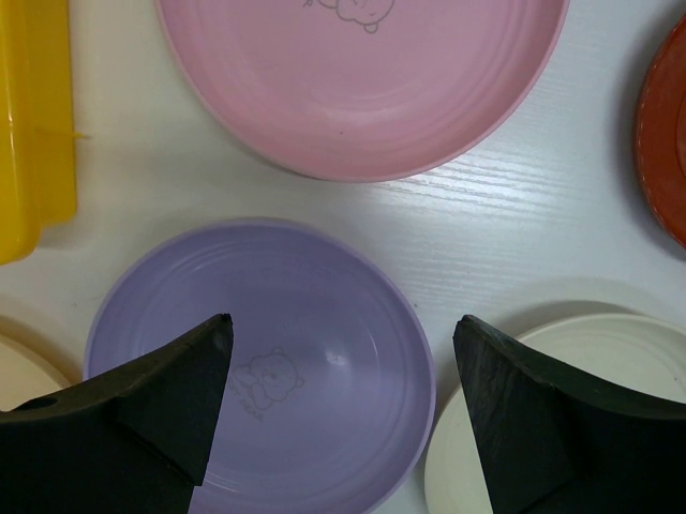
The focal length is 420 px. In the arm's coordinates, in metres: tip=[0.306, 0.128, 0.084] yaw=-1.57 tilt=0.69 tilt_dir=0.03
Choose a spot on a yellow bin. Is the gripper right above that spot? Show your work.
Yellow bin: at (36, 131)
Where the gripper would land: (348, 273)
Offset right in the picture ≈ -0.142 m
Offset up in the picture ≈ 0.075 m
Picture right, in the arm's axes = (cos(yaw), sin(yaw)) = (cos(-1.57), sin(-1.57)) = (0.001, -1.000)
Picture up, in the arm's axes = (-sin(yaw), cos(yaw)) = (1.000, 0.001)
Move = offset right * picture right + offset up * picture up = -0.142 * (0.001, -1.000) + 0.075 * (1.000, 0.001) = (0.075, 0.142) m
New position = tip + move = (0.306, 0.128) + (0.075, 0.142) = (0.381, 0.270) m
Distance to move = sqrt(0.075^2 + 0.142^2) = 0.161 m
Lined up (within 0.02 m)? 0.161 >= 0.02, so no
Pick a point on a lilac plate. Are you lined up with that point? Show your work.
Lilac plate: at (327, 414)
Where the gripper would land: (348, 273)
Offset right in the picture ≈ -0.014 m
Offset up in the picture ≈ -0.092 m
Picture right, in the arm's axes = (cos(yaw), sin(yaw)) = (cos(-1.57), sin(-1.57)) = (0.001, -1.000)
Picture up, in the arm's axes = (-sin(yaw), cos(yaw)) = (1.000, 0.001)
Move = offset right * picture right + offset up * picture up = -0.014 * (0.001, -1.000) + (-0.092) * (1.000, 0.001) = (-0.092, 0.014) m
New position = tip + move = (0.306, 0.128) + (-0.092, 0.014) = (0.214, 0.142) m
Distance to move = sqrt((-0.092)^2 + 0.014^2) = 0.093 m
Lined up (within 0.02 m)? 0.093 >= 0.02, so no
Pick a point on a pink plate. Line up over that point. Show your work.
Pink plate: at (344, 90)
Where the gripper would land: (348, 273)
Offset right in the picture ≈ -0.002 m
Offset up in the picture ≈ 0.100 m
Picture right, in the arm's axes = (cos(yaw), sin(yaw)) = (cos(-1.57), sin(-1.57)) = (0.001, -1.000)
Picture up, in the arm's axes = (-sin(yaw), cos(yaw)) = (1.000, 0.001)
Move = offset right * picture right + offset up * picture up = -0.002 * (0.001, -1.000) + 0.100 * (1.000, 0.001) = (0.100, 0.002) m
New position = tip + move = (0.306, 0.128) + (0.100, 0.002) = (0.406, 0.130) m
Distance to move = sqrt(0.100^2 + 0.002^2) = 0.100 m
Lined up before moving (within 0.02 m)? 0.100 >= 0.02, so no
